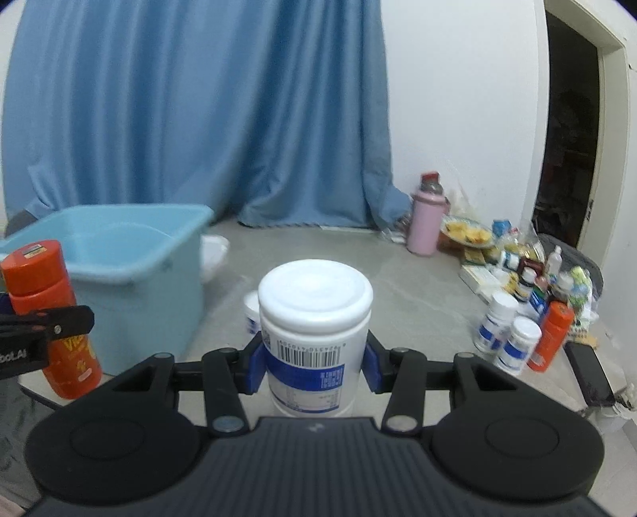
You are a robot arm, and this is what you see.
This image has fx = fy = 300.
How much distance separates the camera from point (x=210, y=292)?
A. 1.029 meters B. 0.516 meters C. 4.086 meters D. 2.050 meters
B
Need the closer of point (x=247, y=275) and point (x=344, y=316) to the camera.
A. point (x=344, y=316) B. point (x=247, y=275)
A
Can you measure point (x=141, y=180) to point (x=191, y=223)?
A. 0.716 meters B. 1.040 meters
A
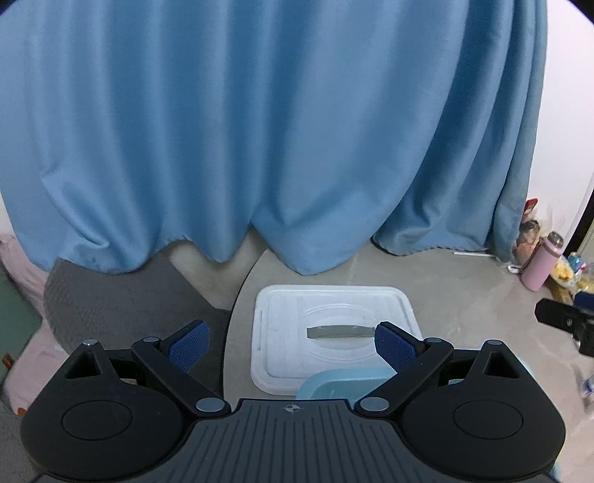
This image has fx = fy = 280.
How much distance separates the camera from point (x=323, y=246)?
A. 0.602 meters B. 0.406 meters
A
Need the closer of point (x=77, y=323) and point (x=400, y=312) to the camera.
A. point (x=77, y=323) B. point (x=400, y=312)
A
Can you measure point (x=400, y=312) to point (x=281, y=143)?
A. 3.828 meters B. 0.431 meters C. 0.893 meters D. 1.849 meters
B
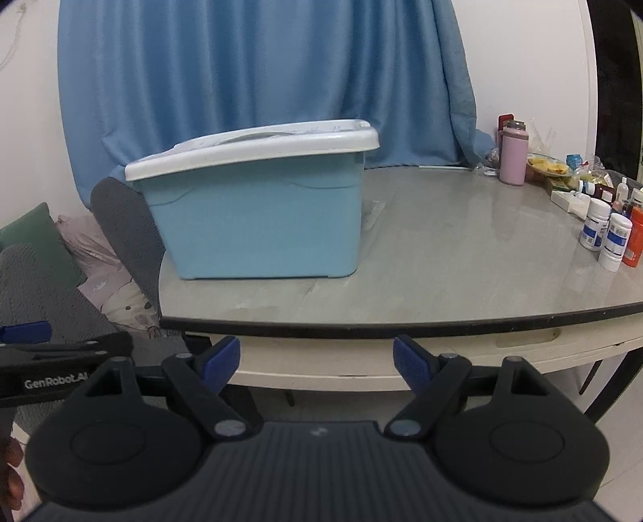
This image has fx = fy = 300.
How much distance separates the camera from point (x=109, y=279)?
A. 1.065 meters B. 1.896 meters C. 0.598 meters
A
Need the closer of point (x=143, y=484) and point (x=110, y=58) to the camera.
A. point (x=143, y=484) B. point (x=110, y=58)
A
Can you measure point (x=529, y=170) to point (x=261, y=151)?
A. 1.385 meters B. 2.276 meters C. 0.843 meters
C
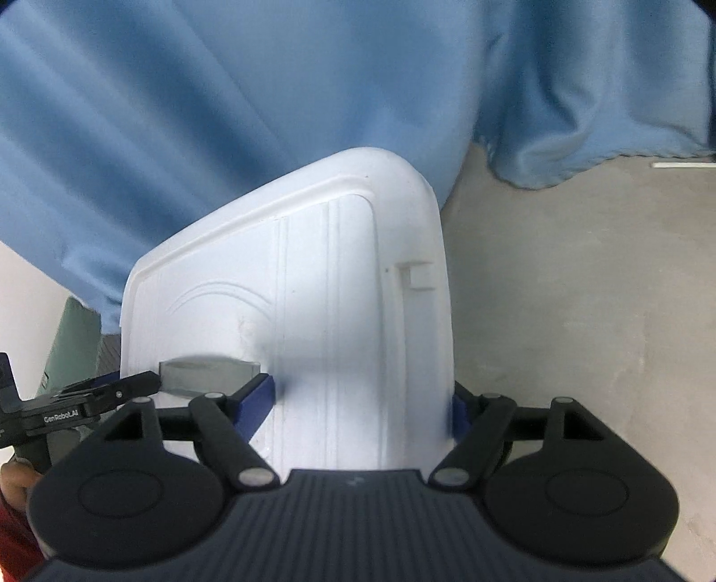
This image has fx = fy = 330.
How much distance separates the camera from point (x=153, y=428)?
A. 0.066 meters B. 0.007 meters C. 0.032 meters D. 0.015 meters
A
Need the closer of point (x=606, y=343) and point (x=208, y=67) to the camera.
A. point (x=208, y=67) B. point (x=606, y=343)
B
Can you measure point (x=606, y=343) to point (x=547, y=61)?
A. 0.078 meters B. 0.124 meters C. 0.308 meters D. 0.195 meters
C
